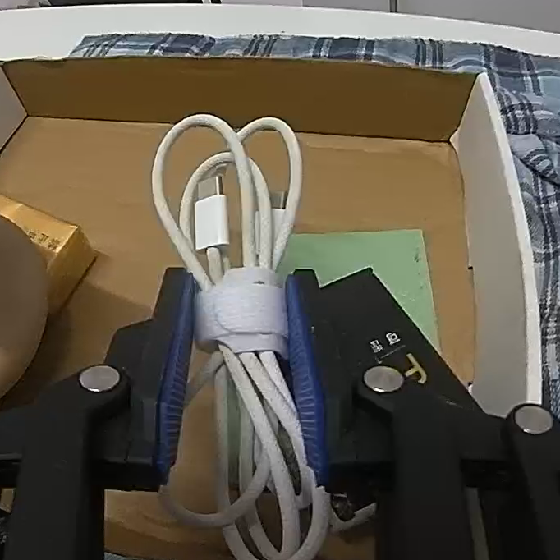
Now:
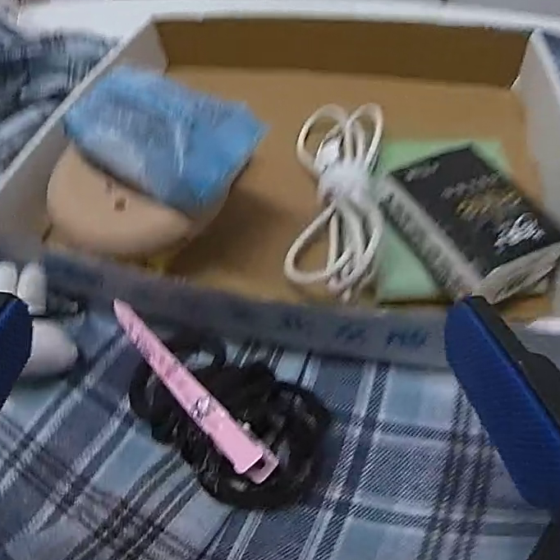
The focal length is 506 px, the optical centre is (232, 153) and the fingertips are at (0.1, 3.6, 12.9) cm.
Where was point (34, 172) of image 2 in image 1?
out of view
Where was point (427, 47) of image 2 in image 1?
[343, 91]
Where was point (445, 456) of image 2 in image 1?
out of view
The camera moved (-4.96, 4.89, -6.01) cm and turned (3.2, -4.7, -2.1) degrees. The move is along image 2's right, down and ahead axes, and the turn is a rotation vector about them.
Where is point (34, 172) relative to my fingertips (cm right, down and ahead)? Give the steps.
Match in image 1: out of view, so can't triangulate
Depth by eye ≈ 23.0 cm
Right of the camera ≈ -9.5 cm
Down from the camera ≈ 0.9 cm
Offset = (right, down, depth) - fingertips = (-9.5, 0.9, 23.0) - (0.1, 3.6, 12.9) = (-9.6, -2.7, 10.1) cm
Is that point where the fingertips would close? no
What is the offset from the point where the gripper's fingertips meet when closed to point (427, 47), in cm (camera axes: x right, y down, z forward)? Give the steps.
Match in image 1: (343, 91)
Lens distortion: too large to triangulate
Depth by eye ≈ 27.0 cm
Right of the camera ≈ 11.2 cm
Down from the camera ≈ -6.1 cm
Offset = (right, down, depth) - fingertips = (11.2, -6.1, 27.0) - (0.1, 3.6, 12.9) = (11.1, -9.7, 14.1) cm
Is that point where the fingertips would close? no
